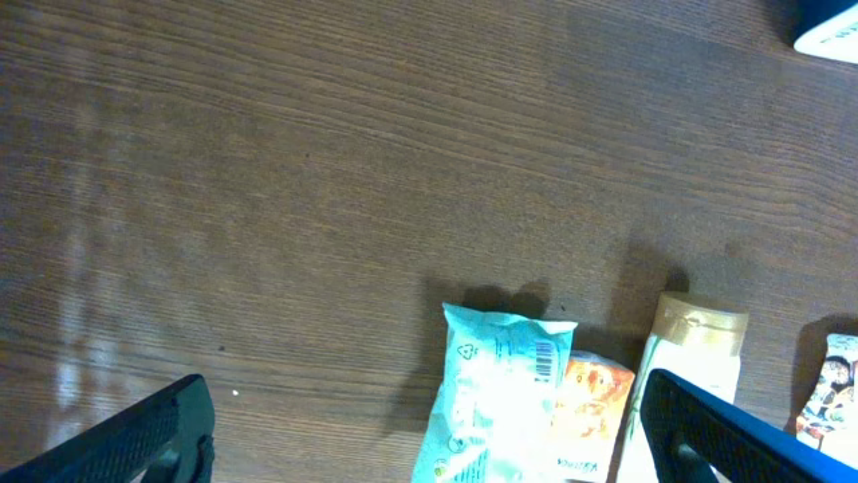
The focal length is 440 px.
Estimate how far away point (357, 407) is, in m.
0.275
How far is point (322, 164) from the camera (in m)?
0.258
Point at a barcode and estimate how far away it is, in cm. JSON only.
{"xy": [543, 346], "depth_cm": 25.3}
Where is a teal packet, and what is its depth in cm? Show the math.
Location: (507, 349)
Edge pixels: (439, 393), (552, 412)
Size in pixels = sqrt((552 - 439)**2 + (412 - 393)**2) = 115 px
Real size ~ 6.7 cm
Distance = focal length * real size / size in pixels = 440 * 6.7 / 115 = 25.6 cm
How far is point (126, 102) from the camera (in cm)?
24.3
